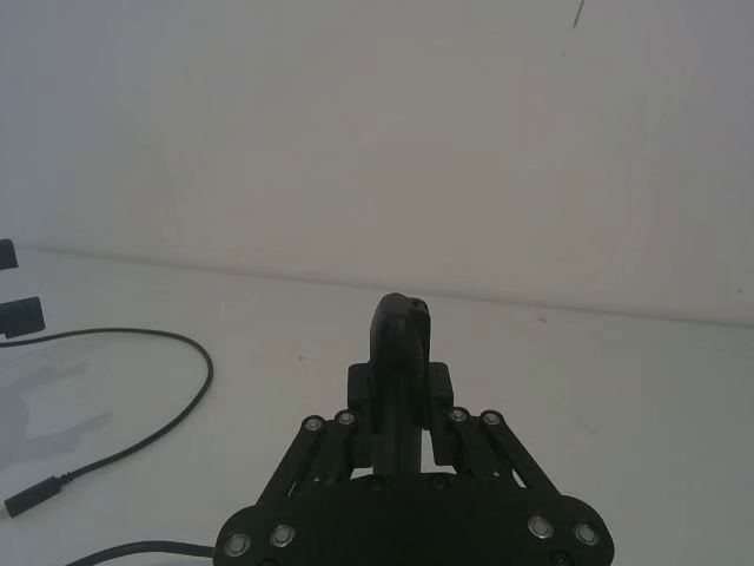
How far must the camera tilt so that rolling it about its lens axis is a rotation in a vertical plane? 26°
